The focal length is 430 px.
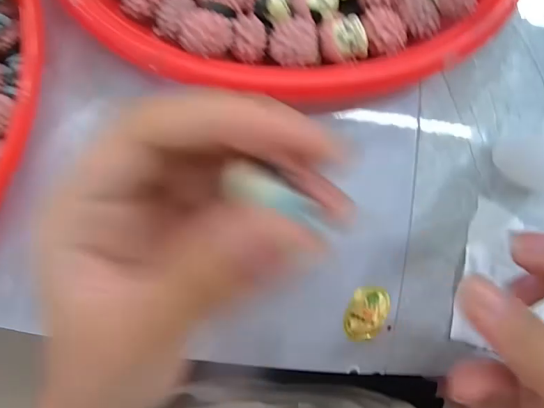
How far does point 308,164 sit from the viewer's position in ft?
0.355

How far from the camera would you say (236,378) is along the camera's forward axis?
1.067 ft

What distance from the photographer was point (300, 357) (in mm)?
190

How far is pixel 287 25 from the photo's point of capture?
0.155 meters

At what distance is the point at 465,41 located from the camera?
151 millimetres

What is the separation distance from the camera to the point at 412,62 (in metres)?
0.152

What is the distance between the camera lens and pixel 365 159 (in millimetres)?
182

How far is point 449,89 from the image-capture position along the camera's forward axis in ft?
0.594

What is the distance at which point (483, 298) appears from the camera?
9.5 centimetres
